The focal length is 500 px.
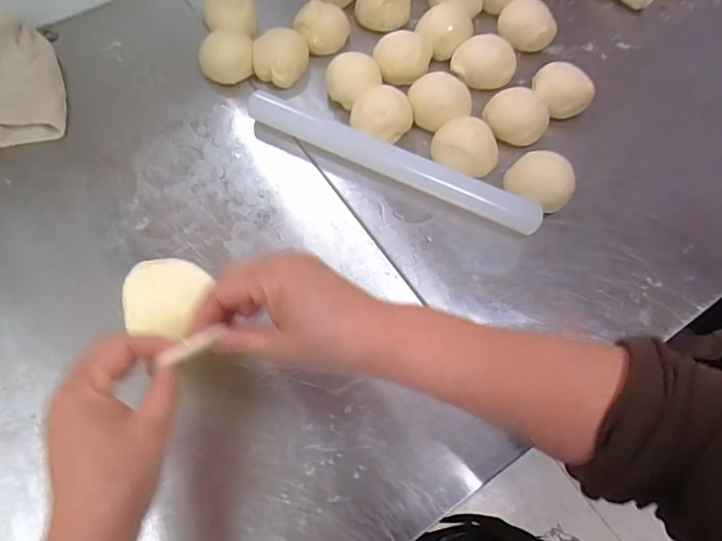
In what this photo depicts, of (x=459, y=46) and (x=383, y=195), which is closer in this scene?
(x=383, y=195)

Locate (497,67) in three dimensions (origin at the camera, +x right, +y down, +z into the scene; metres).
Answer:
(0.150, -0.224, 0.551)

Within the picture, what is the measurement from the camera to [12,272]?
0.47m

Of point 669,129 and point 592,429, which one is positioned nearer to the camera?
point 592,429

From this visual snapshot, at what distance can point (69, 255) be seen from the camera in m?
0.47

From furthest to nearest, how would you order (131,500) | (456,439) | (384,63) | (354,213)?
(384,63) → (354,213) → (456,439) → (131,500)

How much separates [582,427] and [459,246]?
241 mm

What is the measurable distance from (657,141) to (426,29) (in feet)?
0.93

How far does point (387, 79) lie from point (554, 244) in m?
0.26

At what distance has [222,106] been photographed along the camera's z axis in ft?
1.84

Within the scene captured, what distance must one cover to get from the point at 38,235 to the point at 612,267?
560mm

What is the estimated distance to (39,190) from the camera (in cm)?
50.9

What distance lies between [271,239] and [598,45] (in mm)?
463

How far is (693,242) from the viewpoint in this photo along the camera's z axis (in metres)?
0.49

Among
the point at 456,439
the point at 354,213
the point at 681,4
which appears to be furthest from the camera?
the point at 681,4

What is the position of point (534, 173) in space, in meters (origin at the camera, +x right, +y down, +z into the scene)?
(0.167, -0.093, 0.479)

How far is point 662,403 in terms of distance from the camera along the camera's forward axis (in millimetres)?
261

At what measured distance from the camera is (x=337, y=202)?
1.661ft

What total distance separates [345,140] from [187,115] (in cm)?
18.0

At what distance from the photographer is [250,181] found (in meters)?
0.52

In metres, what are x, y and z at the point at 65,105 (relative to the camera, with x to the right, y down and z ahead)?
(-0.326, -0.182, 0.551)

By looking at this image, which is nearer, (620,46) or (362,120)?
(362,120)

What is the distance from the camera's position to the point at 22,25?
21.80 inches
